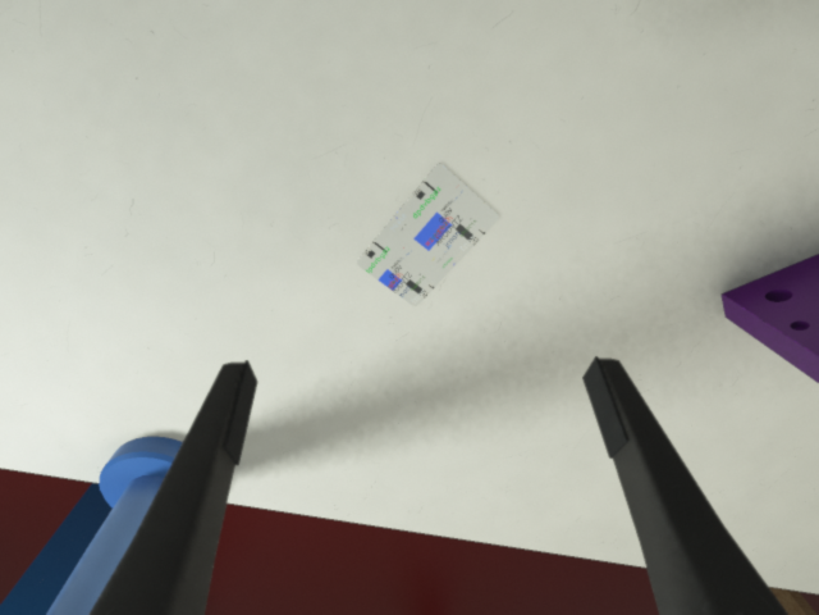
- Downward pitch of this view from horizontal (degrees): 63
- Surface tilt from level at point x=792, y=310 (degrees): 90
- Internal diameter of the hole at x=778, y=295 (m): 0.014
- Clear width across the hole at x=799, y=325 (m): 0.009
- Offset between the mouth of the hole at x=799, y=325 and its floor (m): 0.005
